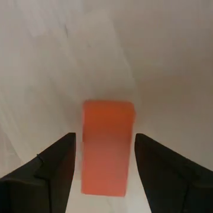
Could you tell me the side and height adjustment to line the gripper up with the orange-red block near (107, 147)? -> Jog 0.001 m to the right and 0.009 m down.
